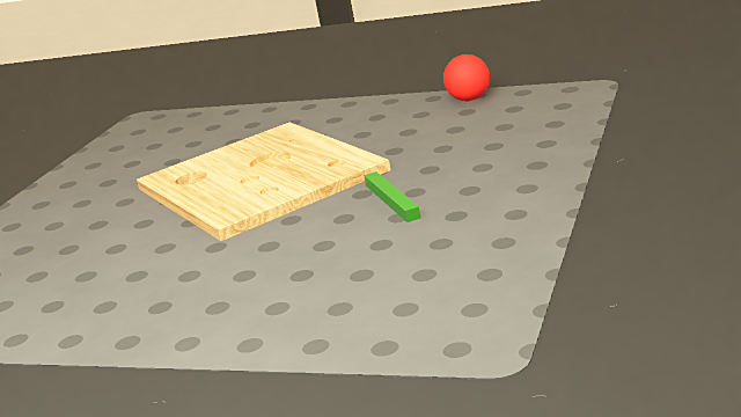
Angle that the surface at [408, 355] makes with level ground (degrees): 0 degrees
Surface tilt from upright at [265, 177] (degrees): 89 degrees
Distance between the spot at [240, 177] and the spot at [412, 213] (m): 0.17 m
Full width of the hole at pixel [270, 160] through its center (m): 0.03 m
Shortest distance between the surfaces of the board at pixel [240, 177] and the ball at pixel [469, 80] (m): 0.11 m
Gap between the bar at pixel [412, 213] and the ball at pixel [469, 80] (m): 0.15 m
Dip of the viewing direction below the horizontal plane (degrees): 23 degrees
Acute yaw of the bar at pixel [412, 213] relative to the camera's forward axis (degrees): 16 degrees
